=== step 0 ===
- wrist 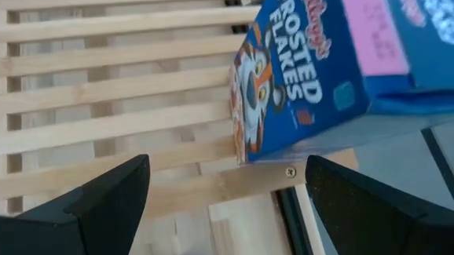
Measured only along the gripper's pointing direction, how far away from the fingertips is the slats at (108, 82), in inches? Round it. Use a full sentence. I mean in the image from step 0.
The slats at (108, 82) lies ahead of the gripper tips, along the gripper axis, by 3 in.
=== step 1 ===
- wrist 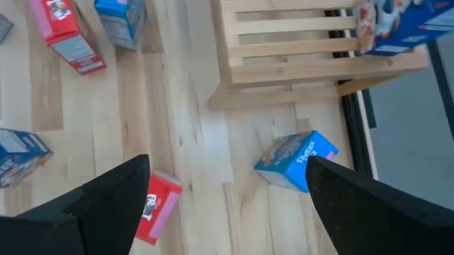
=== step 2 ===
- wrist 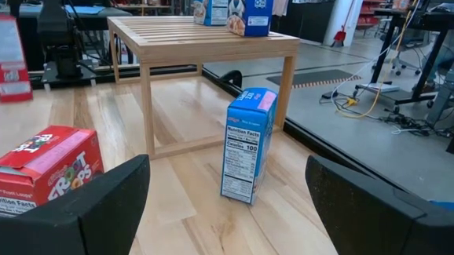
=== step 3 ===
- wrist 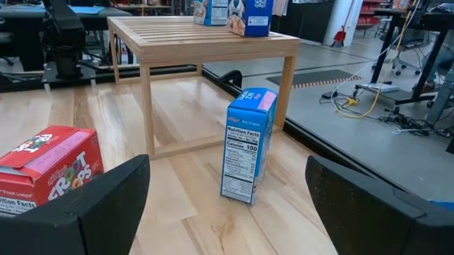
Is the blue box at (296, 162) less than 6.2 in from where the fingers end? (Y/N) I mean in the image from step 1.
N.
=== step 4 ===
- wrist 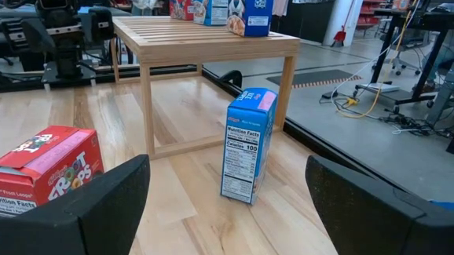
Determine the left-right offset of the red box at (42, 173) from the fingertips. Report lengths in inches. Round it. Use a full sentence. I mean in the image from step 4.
Measured left/right from the fingertips, the red box at (42, 173) sits 4 in to the left.
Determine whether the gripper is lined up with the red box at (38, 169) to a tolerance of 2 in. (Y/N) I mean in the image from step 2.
N.
